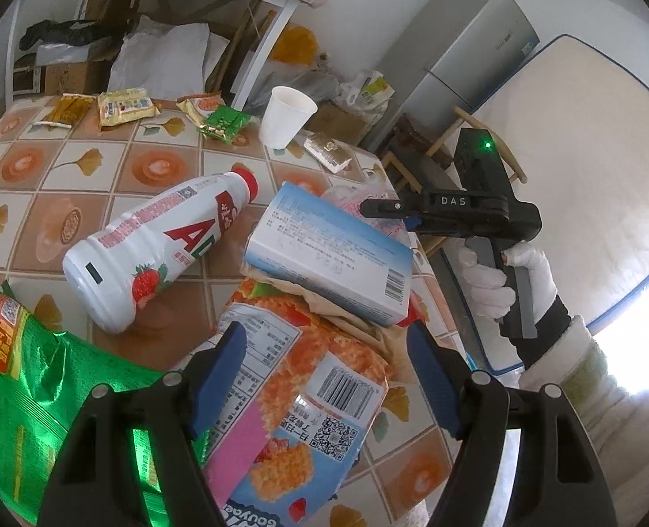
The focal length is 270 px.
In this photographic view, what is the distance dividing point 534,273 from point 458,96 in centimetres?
182.3

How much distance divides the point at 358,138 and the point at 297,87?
1.917 ft

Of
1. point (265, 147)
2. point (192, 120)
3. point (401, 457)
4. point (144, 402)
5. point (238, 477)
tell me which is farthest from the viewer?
point (265, 147)

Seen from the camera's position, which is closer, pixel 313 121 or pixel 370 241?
pixel 370 241

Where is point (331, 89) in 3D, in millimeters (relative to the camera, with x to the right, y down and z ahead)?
(32, -897, 1191)

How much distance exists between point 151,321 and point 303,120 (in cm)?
33.1

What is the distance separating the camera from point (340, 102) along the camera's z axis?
1.296 meters

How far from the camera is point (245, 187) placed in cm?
24.8

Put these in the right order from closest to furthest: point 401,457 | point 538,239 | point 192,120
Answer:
point 401,457 → point 192,120 → point 538,239

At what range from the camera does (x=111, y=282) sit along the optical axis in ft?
0.394

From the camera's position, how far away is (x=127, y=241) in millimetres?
135

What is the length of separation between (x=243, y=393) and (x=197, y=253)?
0.112 meters

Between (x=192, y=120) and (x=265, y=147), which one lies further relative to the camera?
(x=265, y=147)

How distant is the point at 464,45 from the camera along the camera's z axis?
3.616ft

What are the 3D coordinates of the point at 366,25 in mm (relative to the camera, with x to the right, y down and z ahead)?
(307, -1787, 1440)

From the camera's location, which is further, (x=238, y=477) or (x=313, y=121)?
(x=313, y=121)

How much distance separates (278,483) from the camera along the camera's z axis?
0.108 metres

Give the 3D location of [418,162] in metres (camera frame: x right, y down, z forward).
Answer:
(0.375, -0.402, 0.989)

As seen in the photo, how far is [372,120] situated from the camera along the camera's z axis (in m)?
1.596

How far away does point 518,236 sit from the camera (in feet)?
0.687

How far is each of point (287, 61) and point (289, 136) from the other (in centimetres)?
135.3

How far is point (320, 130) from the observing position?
4.564 ft

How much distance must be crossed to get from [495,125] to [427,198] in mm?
1666
